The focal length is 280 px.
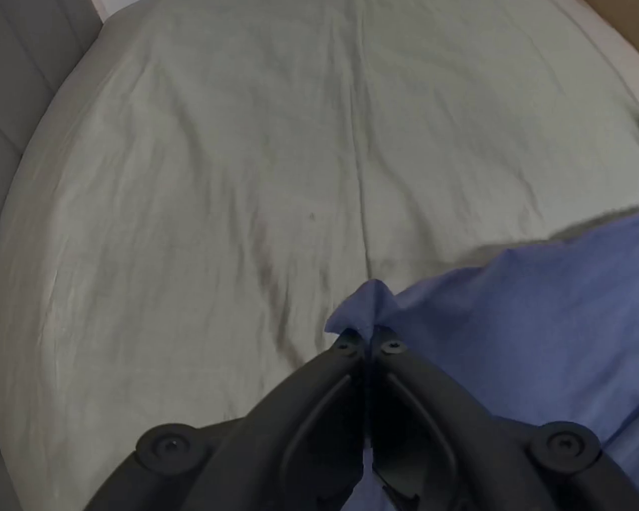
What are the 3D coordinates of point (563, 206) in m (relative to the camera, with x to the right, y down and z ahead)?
(0.213, -0.037, 0.185)

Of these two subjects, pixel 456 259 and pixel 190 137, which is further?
pixel 190 137

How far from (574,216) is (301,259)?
239 mm

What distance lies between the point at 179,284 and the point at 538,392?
0.910ft

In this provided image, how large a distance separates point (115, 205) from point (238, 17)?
32.8 cm

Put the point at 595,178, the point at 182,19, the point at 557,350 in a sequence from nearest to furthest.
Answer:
the point at 557,350
the point at 595,178
the point at 182,19

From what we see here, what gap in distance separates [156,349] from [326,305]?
13.6cm

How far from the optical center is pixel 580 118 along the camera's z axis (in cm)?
21.1

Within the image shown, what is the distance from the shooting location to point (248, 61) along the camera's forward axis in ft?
0.901

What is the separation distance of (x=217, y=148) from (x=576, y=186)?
34.2 centimetres

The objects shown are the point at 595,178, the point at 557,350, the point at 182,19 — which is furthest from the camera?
the point at 182,19

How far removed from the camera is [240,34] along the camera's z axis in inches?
11.79

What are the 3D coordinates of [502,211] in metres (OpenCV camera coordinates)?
(0.144, -0.031, 0.191)

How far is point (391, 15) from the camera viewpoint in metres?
0.288

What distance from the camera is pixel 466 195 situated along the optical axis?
0.199 m

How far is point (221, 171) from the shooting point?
22.8 cm

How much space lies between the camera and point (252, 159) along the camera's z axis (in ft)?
0.748

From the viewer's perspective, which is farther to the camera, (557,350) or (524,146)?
(524,146)

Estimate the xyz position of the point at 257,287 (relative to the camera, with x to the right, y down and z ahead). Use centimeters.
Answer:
(-4.3, 2.3, 19.7)

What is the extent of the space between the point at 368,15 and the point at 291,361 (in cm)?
41.6

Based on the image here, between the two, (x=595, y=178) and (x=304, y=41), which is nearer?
(x=595, y=178)

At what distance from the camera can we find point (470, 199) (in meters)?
0.197

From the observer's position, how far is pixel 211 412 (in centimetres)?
17.6
